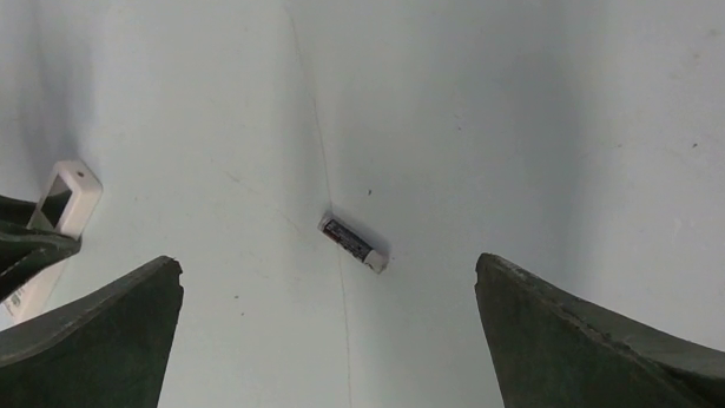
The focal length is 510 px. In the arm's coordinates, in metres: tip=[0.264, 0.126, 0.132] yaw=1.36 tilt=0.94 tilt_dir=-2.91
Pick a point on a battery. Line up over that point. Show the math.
Battery: at (341, 234)
Where the gripper would land: (449, 228)
Gap right in the picture ≈ -0.058 m
Gap up in the picture ≈ -0.005 m
Picture right, in the arm's axes = (cos(yaw), sin(yaw)) = (cos(1.36), sin(1.36)) = (0.209, 0.978)
Picture up, in the arm's axes = (-sin(yaw), cos(yaw)) = (-0.978, 0.209)
Move = gap right × picture right + gap up × picture up = -0.058 × (0.209, 0.978) + (-0.005) × (-0.978, 0.209) = (-0.007, -0.058) m
Target = tip + move = (0.264, 0.126) + (-0.007, -0.058) = (0.257, 0.068) m
Length of the move = √((-0.007)² + (-0.058)²) = 0.058 m
Lined up already (within 0.02 m)? 0.058 ≥ 0.02, so no
